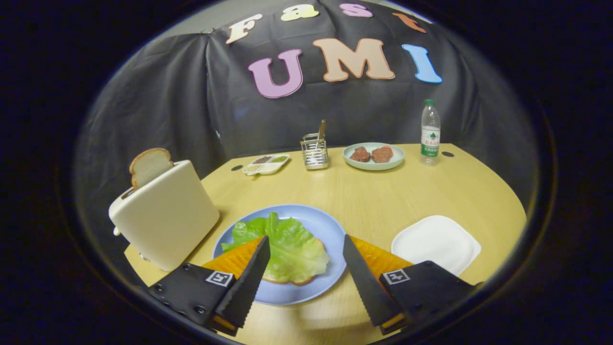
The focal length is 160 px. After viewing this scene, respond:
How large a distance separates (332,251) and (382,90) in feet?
2.543

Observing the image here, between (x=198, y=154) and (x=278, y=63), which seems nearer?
(x=278, y=63)

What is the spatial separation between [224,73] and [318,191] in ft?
3.191

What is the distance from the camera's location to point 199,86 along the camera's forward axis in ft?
2.009

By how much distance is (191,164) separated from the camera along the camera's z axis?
0.803ft

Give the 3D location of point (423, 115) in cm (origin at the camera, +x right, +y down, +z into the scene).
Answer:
(34.0, -21.8, 34.3)

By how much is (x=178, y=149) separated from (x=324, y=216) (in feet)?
2.856

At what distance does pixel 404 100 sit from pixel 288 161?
651 mm

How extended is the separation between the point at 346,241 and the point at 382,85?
30.71 inches

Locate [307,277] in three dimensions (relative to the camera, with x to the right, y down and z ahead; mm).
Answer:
(-3, 138, 157)

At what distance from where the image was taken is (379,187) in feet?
1.161

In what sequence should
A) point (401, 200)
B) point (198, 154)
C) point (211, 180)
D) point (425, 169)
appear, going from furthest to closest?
point (198, 154) → point (211, 180) → point (425, 169) → point (401, 200)

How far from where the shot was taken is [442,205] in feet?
0.789

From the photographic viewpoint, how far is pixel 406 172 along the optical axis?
389 millimetres

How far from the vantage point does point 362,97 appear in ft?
2.040

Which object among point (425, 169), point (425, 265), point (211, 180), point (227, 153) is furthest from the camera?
point (227, 153)

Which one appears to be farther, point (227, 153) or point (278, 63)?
point (227, 153)

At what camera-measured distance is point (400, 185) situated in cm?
34.0

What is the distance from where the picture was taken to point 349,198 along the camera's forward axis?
33.6cm

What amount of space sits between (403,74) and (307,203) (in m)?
0.807

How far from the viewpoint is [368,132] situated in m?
0.708

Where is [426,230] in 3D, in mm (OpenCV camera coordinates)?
(193, 98, 192)

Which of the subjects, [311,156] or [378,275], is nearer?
[378,275]
